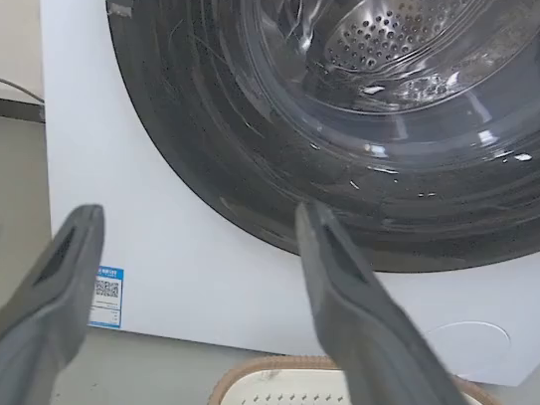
Q1. Is the spot at (x=103, y=373) or is the spot at (x=302, y=177) the farther one from the camera?
a) the spot at (x=103, y=373)
b) the spot at (x=302, y=177)
A1. a

Q2. How far back from the lens is the spot at (x=391, y=275)?
a) 31.8 inches
b) 21.7 inches
c) 14.8 inches
d) 46.5 inches
A2. b

Q3. Length of the straight line joining the spot at (x=141, y=366) and the spot at (x=391, y=275)?
a) 12.9 inches
b) 1.7 inches
c) 6.5 inches
d) 3.3 inches
A3. a

Q4. Less than 50 inches between the lens and the spot at (x=532, y=264)?
a) No
b) Yes
A4. b

Q5. Please report the distance between the lens and the spot at (x=446, y=249).
a) 32.5 inches
b) 6.3 inches
c) 18.8 inches
d) 10.8 inches
A5. c

